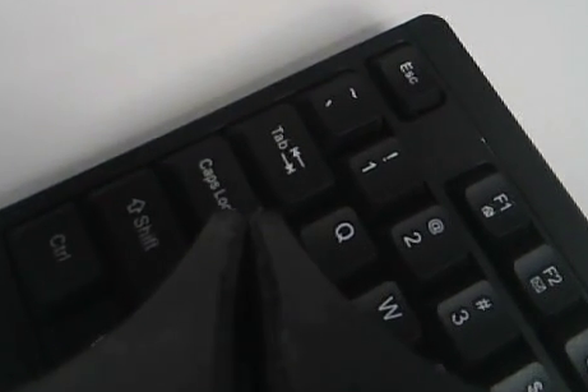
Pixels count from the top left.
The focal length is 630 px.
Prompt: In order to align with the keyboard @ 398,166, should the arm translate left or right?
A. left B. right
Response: B

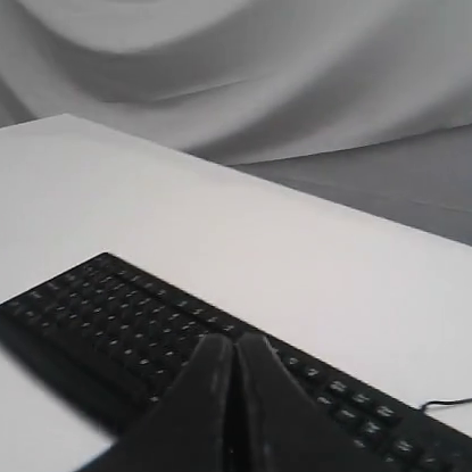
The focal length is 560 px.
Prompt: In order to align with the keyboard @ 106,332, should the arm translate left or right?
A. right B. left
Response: B

